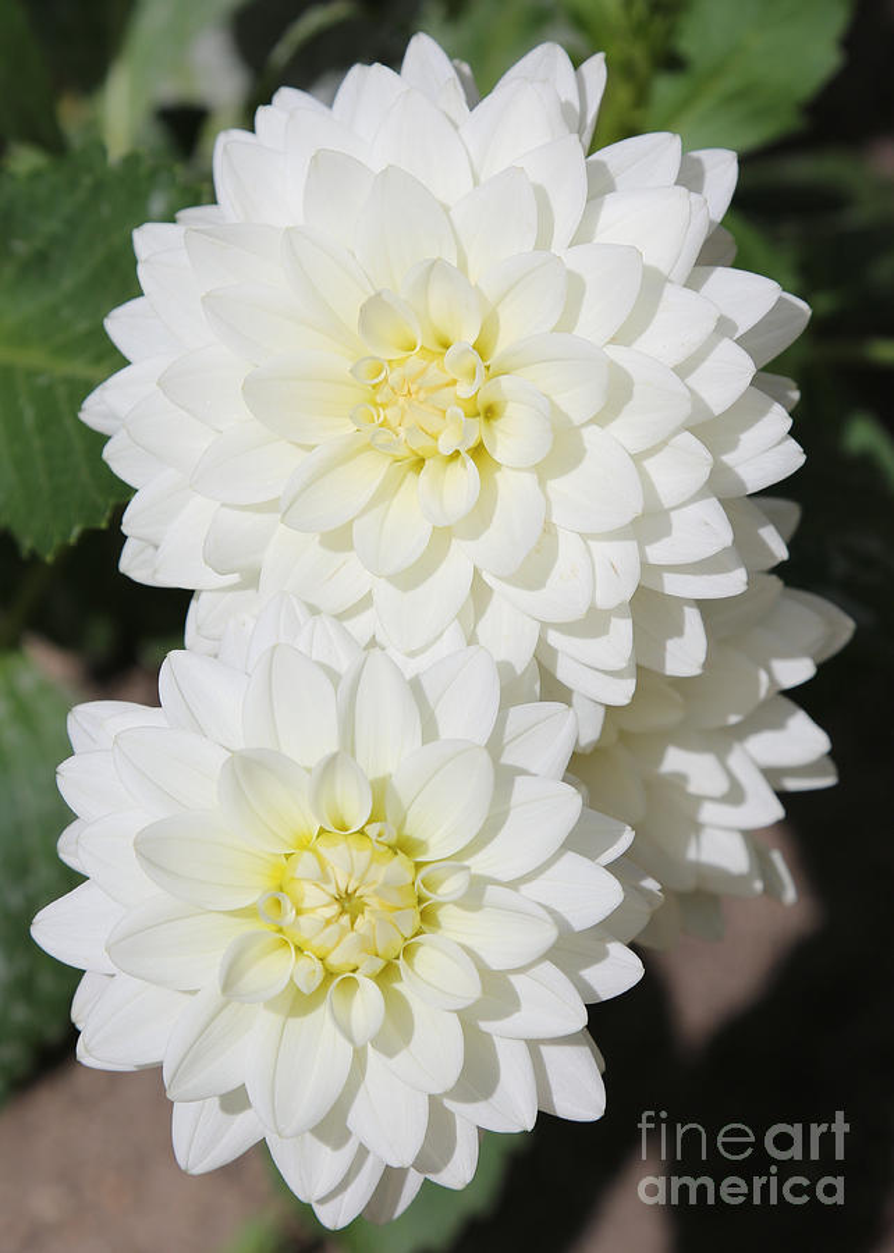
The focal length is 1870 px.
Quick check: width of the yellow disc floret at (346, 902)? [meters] 0.023 meters
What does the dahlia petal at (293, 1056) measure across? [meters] 0.016 meters
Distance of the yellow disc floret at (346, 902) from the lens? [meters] 0.292 meters
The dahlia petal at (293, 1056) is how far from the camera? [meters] 0.289 meters
